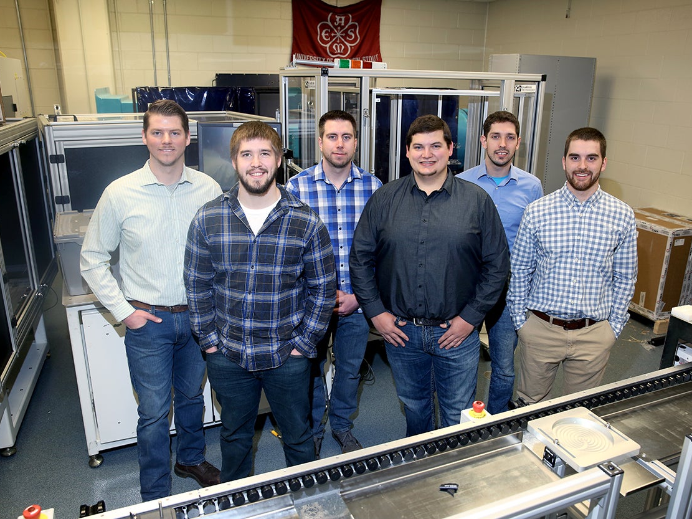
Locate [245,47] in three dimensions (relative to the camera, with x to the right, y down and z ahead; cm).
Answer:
(-112, -236, 592)

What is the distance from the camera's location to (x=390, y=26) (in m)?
6.31

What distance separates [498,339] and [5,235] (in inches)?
93.9

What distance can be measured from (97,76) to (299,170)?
3.68 m

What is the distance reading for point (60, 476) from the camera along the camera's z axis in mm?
2190

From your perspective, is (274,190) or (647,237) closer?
(274,190)

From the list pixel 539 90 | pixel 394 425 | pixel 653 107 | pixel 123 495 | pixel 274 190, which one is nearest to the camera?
pixel 274 190

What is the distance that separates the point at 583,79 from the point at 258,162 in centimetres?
379

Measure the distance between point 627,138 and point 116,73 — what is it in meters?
4.98

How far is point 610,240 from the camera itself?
179 centimetres

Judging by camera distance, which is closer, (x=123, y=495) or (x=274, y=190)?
(x=274, y=190)

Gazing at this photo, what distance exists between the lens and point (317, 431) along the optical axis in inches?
89.3

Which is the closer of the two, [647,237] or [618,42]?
[647,237]

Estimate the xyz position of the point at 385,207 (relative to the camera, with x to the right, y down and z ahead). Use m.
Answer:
(0.14, -0.18, 1.84)

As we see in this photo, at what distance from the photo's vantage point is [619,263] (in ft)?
6.04

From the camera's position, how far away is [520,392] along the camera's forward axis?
2.10 metres

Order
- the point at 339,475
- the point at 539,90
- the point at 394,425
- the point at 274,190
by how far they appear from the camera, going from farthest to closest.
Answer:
the point at 539,90, the point at 394,425, the point at 274,190, the point at 339,475

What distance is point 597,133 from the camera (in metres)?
1.80

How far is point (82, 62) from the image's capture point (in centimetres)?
534

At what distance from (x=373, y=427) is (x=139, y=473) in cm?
104

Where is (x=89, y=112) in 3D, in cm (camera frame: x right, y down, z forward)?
(-269, -154, 560)

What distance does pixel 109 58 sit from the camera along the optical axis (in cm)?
542

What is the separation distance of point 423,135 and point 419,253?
0.39 meters
